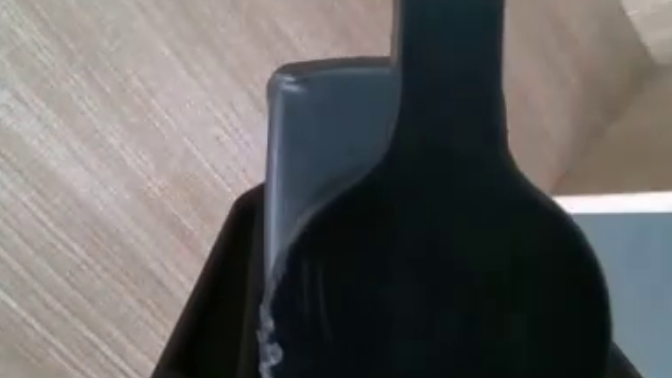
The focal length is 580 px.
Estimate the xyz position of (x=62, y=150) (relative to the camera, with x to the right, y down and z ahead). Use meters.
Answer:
(-0.122, -0.017, 0.251)

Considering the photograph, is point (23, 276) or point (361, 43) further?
point (361, 43)

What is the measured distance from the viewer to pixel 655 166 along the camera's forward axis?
0.29 meters

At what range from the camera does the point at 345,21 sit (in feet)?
1.04

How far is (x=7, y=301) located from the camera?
23.8 cm

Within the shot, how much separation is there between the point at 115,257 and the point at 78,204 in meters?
0.03

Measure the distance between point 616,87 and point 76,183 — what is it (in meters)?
0.33

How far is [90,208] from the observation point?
255 mm

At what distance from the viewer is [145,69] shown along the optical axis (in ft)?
0.88

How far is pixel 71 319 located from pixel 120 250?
3.7 centimetres

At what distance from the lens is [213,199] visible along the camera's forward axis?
0.28 meters

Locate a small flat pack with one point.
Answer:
(317, 120)

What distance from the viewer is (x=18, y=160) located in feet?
0.80

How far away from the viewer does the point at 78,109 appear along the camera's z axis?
255 millimetres

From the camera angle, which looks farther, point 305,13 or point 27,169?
point 305,13

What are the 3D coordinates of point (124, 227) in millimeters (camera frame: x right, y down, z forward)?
(-98, 18, 260)

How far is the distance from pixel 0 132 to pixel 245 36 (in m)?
0.12
